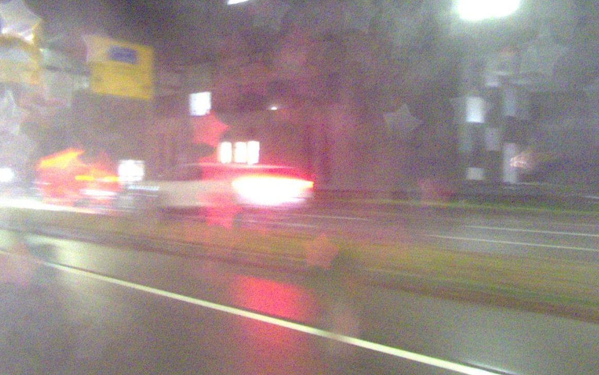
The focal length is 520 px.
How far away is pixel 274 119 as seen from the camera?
35.0 metres

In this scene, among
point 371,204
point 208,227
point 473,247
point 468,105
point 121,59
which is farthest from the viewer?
point 468,105

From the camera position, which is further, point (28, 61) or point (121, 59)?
point (121, 59)

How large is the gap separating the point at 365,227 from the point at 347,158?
1954 cm

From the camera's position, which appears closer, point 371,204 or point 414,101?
point 371,204

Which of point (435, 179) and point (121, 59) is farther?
point (435, 179)

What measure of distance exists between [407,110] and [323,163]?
651 centimetres

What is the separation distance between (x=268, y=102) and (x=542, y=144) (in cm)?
2255

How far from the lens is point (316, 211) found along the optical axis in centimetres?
1121

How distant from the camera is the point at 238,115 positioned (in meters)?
36.6

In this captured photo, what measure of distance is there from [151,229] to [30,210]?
655 cm

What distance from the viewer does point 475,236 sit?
1098 cm

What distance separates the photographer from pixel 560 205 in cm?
2137

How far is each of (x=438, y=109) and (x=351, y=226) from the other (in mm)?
17594

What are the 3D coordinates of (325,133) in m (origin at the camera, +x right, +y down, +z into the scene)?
(1.62, -3.34, 32.69)

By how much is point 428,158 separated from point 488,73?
7334 mm

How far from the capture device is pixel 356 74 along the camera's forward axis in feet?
103

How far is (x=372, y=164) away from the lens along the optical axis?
102 feet

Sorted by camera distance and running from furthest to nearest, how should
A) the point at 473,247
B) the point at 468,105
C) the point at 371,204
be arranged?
the point at 468,105, the point at 371,204, the point at 473,247

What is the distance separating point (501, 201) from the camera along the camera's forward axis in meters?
23.3

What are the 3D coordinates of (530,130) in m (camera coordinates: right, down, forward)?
(18.44, -4.53, 43.20)

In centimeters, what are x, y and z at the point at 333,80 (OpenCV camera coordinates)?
(210, -643, 3183)

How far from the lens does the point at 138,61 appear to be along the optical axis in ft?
89.9
